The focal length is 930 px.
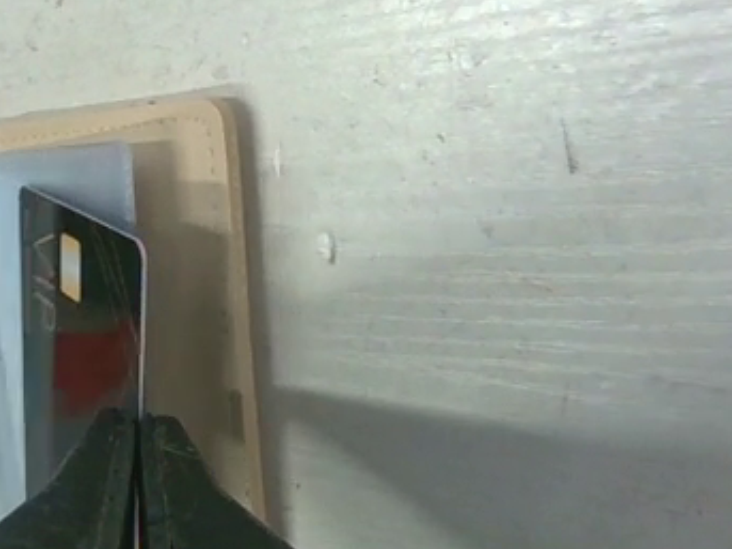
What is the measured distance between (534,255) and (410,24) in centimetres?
3.6

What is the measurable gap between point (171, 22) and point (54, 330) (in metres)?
0.06

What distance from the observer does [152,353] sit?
16.7cm

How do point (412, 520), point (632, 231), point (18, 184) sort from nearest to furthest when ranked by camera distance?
point (632, 231), point (412, 520), point (18, 184)

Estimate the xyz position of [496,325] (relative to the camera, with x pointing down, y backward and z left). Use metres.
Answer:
(0.007, -0.137, -0.017)

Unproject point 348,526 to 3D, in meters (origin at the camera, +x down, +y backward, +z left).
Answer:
(0.042, -0.156, 0.003)

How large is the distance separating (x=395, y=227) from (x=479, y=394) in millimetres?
27

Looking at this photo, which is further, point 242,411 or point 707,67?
point 242,411

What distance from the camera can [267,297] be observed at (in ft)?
0.51

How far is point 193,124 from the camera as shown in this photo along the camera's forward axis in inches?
5.99

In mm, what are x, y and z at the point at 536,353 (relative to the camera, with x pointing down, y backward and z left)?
(11, -135, -22)

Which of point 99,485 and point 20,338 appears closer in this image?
point 99,485

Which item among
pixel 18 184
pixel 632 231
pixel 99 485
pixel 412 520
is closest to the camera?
pixel 99 485

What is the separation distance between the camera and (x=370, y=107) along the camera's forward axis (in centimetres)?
14.1

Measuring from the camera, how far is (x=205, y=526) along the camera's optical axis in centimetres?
9.2

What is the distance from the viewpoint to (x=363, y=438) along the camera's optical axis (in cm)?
15.2

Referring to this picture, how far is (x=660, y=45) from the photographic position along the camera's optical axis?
0.12 metres

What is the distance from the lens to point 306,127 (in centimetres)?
14.6

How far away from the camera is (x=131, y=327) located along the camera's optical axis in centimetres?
14.6

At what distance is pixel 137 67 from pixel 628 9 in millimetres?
80

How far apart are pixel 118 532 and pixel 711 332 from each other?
3.00 inches

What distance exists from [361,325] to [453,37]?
0.146ft
